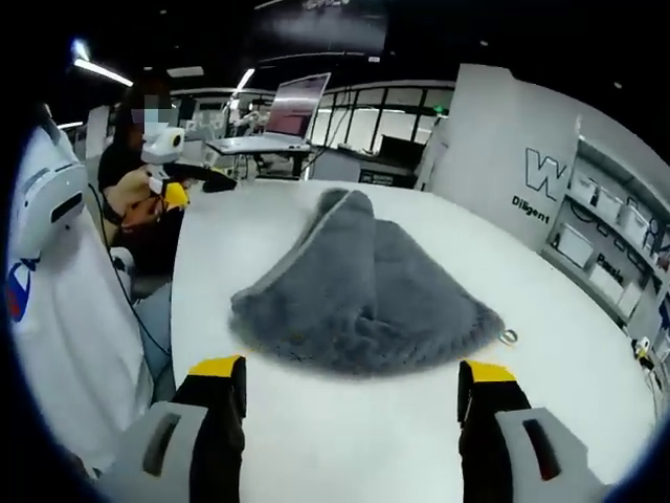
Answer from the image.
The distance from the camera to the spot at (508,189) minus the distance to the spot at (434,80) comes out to -0.7 metres.
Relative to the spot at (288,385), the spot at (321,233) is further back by 0.2 metres.
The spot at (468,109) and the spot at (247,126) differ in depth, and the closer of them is the spot at (468,109).
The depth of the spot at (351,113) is 4.7 metres.
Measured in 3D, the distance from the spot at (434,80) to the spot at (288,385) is 4.5 metres.
